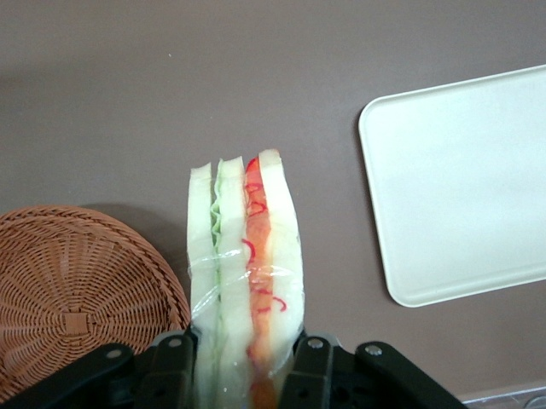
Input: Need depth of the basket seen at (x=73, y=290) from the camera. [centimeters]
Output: 39.2 cm
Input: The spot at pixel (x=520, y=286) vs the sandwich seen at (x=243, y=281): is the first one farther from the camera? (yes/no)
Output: yes
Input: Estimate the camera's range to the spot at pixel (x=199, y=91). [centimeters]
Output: 40.0 cm
